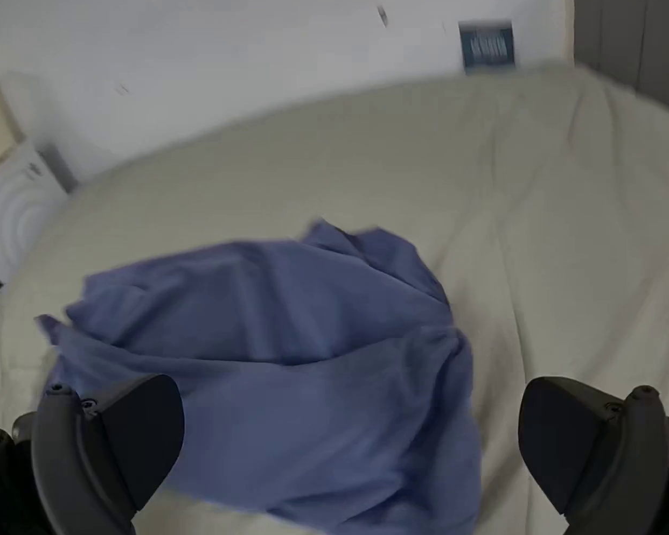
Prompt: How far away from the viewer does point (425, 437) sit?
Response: About 18.5 centimetres.

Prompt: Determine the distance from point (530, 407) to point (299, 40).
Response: About 99.5 centimetres.

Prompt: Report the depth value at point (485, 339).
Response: About 25.3 centimetres.

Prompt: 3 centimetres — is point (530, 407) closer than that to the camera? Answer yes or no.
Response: No.

